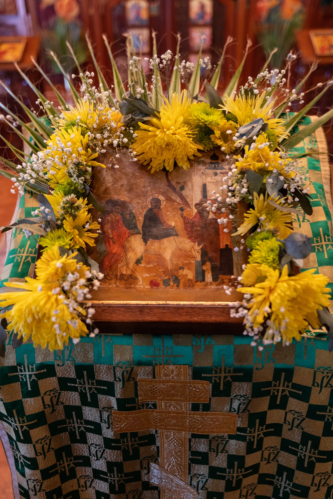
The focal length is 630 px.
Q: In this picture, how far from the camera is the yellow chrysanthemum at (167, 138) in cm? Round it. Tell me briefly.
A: About 85 cm.
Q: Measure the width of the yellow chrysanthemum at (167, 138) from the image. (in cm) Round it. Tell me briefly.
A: Around 12 cm, I'd say.
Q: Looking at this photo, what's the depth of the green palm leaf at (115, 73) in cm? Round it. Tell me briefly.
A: 104 cm or so.
